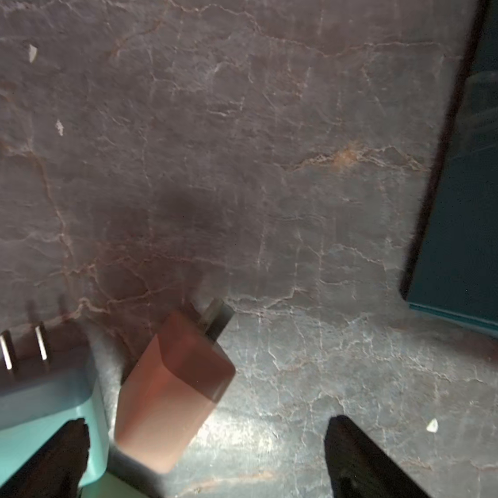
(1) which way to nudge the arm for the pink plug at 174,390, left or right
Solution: Left.
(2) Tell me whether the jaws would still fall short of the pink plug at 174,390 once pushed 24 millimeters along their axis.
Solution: No.
